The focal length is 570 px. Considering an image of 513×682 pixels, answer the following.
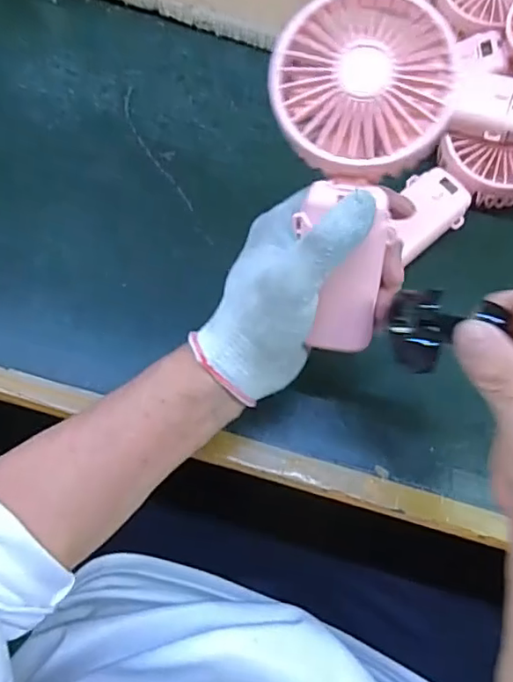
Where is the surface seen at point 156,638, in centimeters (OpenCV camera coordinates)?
(-7.0, 21.2, 40.8)

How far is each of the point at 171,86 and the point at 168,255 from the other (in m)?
0.160

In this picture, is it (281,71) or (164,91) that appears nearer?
(281,71)

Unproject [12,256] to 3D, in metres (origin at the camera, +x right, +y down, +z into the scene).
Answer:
(-0.178, -0.062, 0.436)

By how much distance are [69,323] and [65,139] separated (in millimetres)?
158

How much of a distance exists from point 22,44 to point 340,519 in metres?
0.610

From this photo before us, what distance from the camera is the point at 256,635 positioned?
1.361 ft

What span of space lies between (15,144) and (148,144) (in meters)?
0.102

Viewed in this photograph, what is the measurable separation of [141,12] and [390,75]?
0.348 m

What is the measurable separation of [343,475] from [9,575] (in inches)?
8.07

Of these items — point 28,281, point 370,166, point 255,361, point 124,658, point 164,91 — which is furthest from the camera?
point 164,91

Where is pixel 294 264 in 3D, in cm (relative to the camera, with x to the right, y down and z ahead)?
(1.9, -3.6, 27.4)

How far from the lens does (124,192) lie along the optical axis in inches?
18.00

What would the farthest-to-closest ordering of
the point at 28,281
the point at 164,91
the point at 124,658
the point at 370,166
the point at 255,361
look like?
the point at 164,91, the point at 28,281, the point at 124,658, the point at 255,361, the point at 370,166

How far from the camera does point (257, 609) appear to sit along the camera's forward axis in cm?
44.0

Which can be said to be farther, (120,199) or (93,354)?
(120,199)

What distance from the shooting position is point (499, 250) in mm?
467

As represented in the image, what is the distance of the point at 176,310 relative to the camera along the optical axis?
42.1 centimetres

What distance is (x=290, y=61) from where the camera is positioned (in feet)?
0.914

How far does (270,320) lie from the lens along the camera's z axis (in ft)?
0.925

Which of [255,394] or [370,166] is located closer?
[370,166]

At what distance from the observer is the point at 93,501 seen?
1.043ft

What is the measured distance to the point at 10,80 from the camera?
491mm
